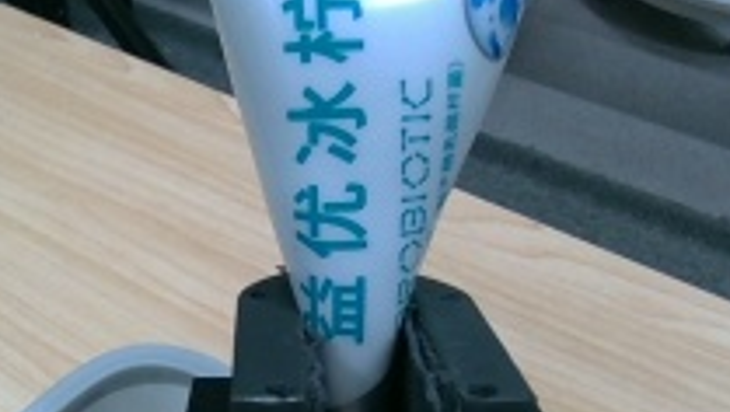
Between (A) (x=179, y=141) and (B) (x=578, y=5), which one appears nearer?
(A) (x=179, y=141)

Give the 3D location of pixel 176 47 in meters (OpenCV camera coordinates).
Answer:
(-0.385, -0.319, 1.547)

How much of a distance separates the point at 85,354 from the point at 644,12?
175.3cm

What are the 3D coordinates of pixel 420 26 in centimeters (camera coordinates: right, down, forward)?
(0.5, -1.7, 7.6)

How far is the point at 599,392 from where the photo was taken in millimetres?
304

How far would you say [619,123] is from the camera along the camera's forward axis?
4.919ft

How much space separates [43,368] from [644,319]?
9.85 inches

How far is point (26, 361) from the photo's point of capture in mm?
280

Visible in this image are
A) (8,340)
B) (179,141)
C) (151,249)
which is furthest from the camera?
(179,141)

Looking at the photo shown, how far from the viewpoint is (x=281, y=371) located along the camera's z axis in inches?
3.11

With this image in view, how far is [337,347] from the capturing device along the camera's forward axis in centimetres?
8.9

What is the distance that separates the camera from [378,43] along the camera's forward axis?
7.6 centimetres

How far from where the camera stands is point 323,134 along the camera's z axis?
79 mm

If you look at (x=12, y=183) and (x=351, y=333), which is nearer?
(x=351, y=333)

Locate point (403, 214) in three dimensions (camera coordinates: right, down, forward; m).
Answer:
(0.004, 0.001, 0.084)

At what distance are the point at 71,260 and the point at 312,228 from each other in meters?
0.27

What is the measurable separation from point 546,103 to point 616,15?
399mm

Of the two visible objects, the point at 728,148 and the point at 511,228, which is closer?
the point at 511,228

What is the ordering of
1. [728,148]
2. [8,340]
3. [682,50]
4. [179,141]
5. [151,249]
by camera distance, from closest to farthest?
[8,340]
[151,249]
[179,141]
[728,148]
[682,50]

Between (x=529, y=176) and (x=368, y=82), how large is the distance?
1.32 m

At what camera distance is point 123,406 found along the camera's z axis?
162 millimetres

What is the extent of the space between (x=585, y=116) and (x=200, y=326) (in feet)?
4.30

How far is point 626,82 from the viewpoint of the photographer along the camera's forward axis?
160.4cm
